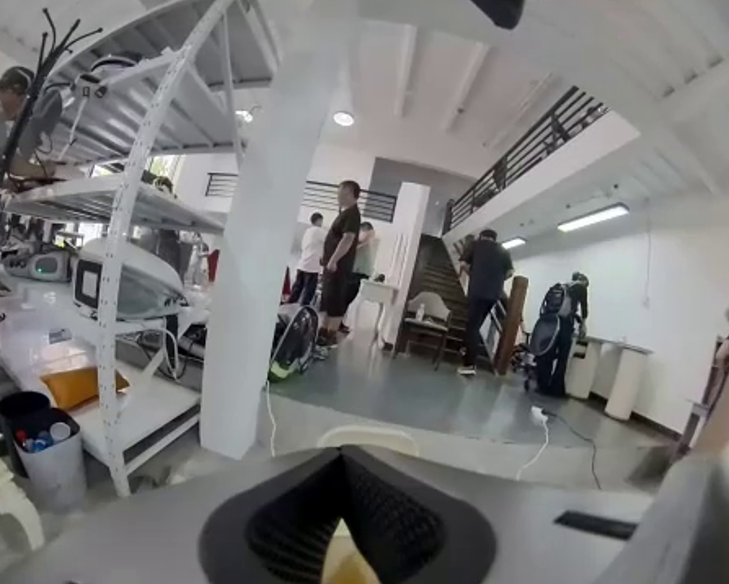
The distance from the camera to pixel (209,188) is eighteen feet.
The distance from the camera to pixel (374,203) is twenty feet.
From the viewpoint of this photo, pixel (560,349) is six feet away.
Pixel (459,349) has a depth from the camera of ten feet.
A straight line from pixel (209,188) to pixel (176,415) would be twenty-two feet long.
